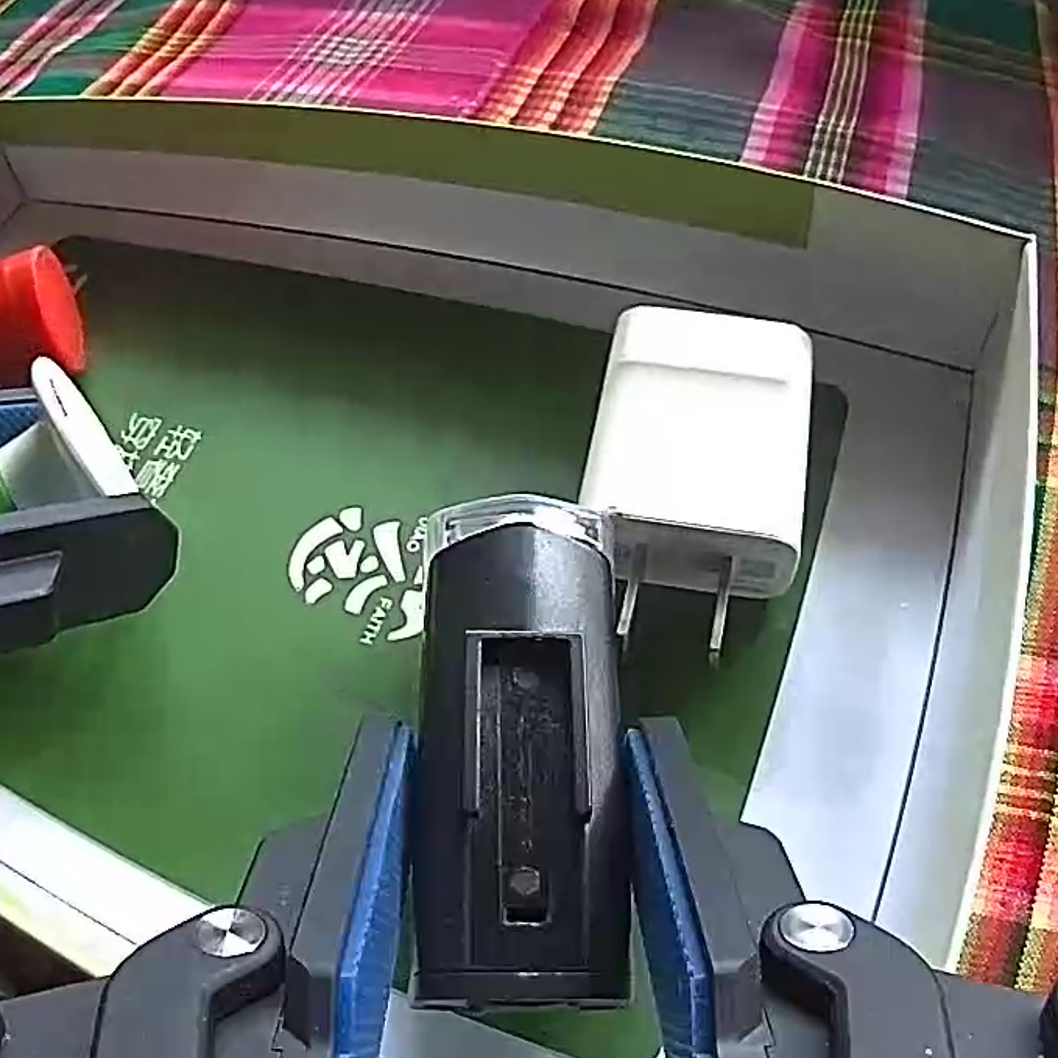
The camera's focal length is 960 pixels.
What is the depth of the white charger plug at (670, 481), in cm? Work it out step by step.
Real size ≈ 3.2 cm
Endpoints: (583, 472), (806, 497)
Size in pixels = sqrt((806 - 583)^2 + (497 - 472)^2) = 224 px
Depth = focal length * real size / size in pixels = 960 * 3.2 / 224 = 13.7 cm
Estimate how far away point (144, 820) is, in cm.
13.5
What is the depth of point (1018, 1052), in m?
0.063
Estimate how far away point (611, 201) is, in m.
0.163
